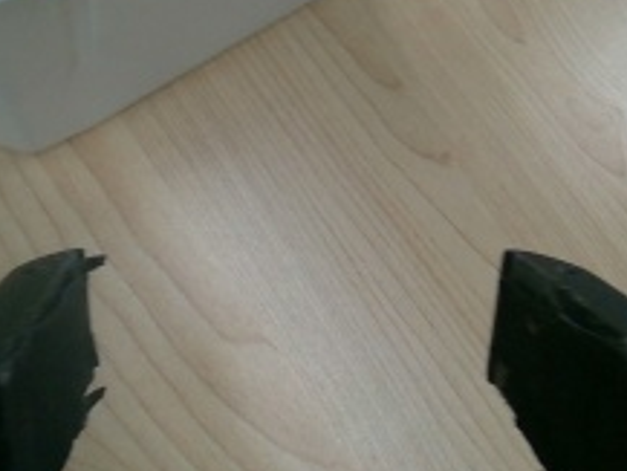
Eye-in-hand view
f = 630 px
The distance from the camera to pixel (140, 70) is 18.0 cm.
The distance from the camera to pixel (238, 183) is 21.8 cm.
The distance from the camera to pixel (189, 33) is 17.9 cm.
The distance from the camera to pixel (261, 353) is 21.0 cm.
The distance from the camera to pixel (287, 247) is 21.9 cm.
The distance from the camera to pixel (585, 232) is 25.5 cm.
